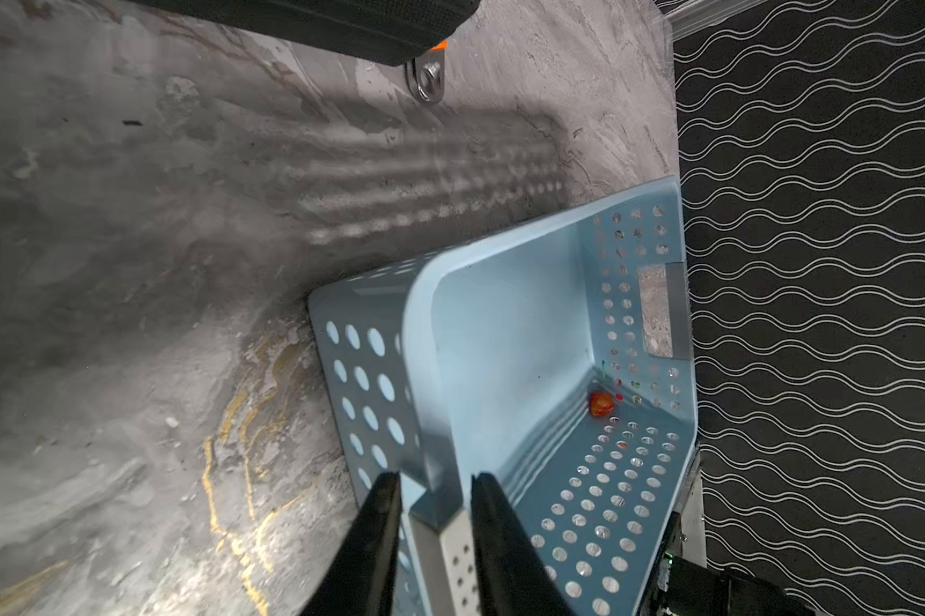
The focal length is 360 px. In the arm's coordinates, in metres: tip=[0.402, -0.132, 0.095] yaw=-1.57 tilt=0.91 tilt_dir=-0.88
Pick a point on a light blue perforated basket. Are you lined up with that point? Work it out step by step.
Light blue perforated basket: at (474, 339)
Where the gripper would land if lowered vertically: (425, 492)
Error right in the picture ≈ 0.104 m
Error up in the picture ≈ 0.034 m
Picture right, in the arm's axes = (cos(yaw), sin(yaw)) = (cos(-1.57), sin(-1.57)) = (0.001, -1.000)
Picture up, in the arm's axes = (-sin(yaw), cos(yaw)) = (1.000, 0.001)
Move = error right × picture right + error up × picture up = 0.104 × (0.001, -1.000) + 0.034 × (1.000, 0.001) = (0.034, -0.104) m
New position = tip + move = (0.402, -0.132) + (0.034, -0.104) = (0.436, -0.236) m
Length of the move = √(0.034² + (-0.104)²) = 0.109 m
Lined up (within 0.02 m)? 0.109 ≥ 0.02, so no
